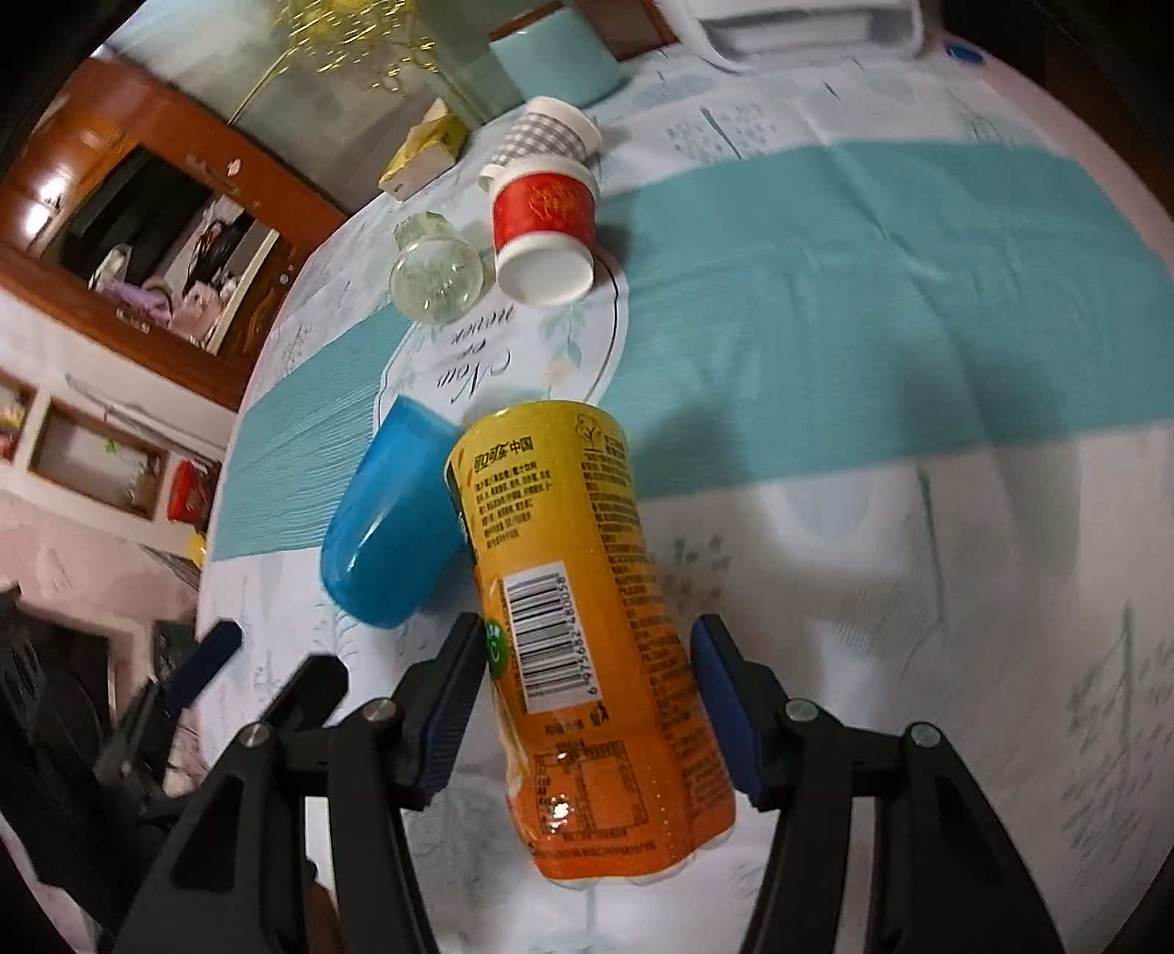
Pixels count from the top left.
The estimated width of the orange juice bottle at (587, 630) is 4.6 cm.
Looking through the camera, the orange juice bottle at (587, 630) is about 9.6 cm away.
